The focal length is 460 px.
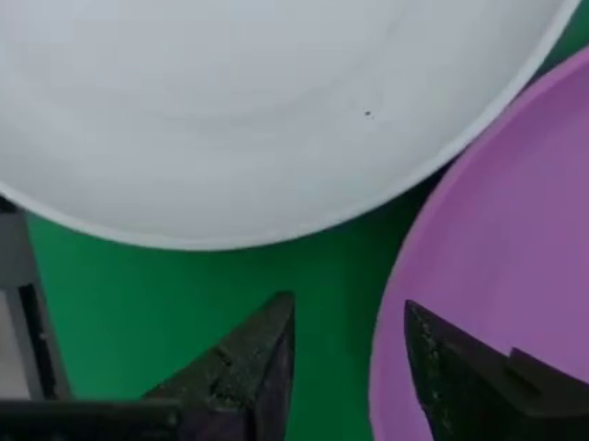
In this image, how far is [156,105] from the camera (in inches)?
5.33

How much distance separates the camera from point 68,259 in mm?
150

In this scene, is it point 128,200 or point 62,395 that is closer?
point 128,200

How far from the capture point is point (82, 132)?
5.30 inches

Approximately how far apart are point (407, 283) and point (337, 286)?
0.091ft

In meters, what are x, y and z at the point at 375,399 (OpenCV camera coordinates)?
(0.021, 0.046, 0.115)

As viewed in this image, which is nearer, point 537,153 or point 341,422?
point 537,153

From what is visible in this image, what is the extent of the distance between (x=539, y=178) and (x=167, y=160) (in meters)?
0.104

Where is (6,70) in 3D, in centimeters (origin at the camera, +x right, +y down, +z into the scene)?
(-8.6, -4.5, 13.6)

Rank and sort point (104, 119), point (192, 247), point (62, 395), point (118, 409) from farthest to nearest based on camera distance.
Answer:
point (62, 395), point (104, 119), point (192, 247), point (118, 409)

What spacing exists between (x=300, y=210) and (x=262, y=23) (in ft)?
0.184

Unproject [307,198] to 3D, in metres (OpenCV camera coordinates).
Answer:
(0.004, -0.006, 0.122)

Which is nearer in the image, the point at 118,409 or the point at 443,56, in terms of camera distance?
the point at 118,409

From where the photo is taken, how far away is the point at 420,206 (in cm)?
13.2

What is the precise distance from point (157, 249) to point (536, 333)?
0.387 ft

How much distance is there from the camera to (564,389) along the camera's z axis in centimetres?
6.0

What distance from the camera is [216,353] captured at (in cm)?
7.3

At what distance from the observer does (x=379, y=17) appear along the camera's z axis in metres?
0.127

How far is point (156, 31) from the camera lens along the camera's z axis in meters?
0.135

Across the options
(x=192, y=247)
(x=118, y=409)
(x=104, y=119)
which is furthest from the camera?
(x=104, y=119)

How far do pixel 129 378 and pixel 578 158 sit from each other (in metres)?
0.154

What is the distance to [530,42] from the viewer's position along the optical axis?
0.107 meters

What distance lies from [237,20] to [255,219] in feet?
0.192
